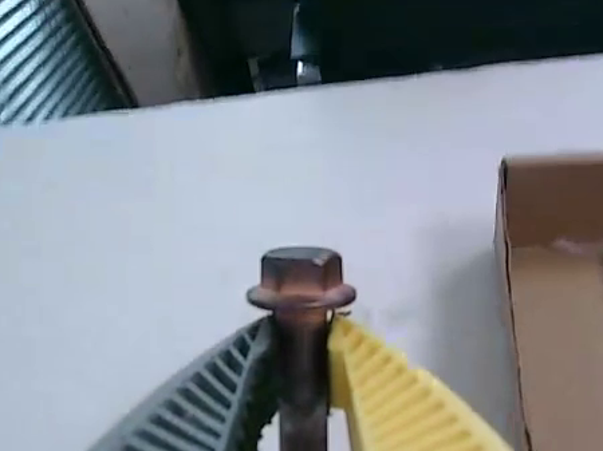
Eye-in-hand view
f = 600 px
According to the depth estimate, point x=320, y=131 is 37.2 centimetres from the camera.
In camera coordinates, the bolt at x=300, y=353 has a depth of 11.6 centimetres.
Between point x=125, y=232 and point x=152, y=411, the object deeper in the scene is point x=125, y=232.
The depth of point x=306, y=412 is 11.7 centimetres.
